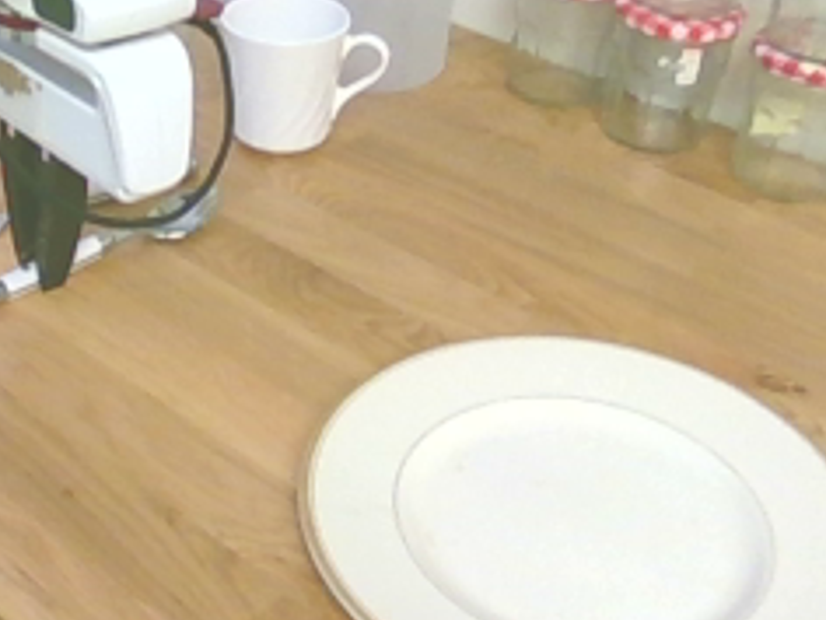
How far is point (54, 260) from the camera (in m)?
0.76
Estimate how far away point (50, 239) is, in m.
0.75
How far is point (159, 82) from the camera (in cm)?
63.6
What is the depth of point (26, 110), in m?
0.70
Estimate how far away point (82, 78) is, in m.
0.66
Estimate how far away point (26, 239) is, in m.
0.77
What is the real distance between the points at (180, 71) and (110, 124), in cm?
4.1
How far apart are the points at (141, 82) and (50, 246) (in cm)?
14.8
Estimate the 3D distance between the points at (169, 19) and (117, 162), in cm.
7.0
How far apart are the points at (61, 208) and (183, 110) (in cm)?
11.5
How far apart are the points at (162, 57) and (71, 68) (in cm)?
5.0
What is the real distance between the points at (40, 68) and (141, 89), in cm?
7.7
